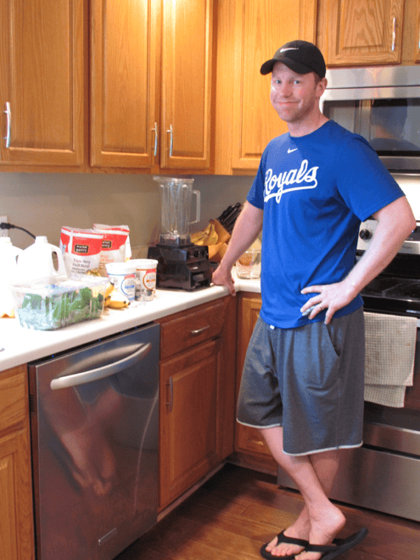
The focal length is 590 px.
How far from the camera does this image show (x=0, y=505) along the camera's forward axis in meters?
1.45

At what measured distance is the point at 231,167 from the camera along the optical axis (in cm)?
274

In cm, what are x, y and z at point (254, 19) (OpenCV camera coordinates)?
(19, -114, 258)

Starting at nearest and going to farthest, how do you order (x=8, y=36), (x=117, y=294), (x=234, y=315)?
(x=8, y=36)
(x=117, y=294)
(x=234, y=315)

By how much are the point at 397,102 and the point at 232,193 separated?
103 centimetres

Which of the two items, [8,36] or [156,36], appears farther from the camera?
[156,36]

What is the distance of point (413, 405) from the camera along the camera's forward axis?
7.48ft

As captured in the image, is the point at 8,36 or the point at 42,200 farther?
the point at 42,200

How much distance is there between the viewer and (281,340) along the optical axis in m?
1.91

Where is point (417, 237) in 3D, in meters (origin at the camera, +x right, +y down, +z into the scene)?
(0.81, -0.17, 2.31)

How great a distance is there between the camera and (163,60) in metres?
2.34

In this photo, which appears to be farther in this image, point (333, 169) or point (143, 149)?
point (143, 149)

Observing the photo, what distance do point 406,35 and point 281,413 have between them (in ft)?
4.96

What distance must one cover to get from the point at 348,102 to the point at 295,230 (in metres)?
0.81

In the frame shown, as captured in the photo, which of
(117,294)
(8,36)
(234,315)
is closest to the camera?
(8,36)

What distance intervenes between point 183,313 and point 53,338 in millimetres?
652

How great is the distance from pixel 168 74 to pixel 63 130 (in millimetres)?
655

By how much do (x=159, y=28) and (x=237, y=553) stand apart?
197 centimetres

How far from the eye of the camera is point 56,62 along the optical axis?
6.05 ft

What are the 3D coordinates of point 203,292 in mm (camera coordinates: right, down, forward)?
(-26, 49, 2293)

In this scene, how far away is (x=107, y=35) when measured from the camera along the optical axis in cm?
202

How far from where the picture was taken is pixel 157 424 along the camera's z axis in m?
2.04

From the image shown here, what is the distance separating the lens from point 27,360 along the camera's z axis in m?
1.48
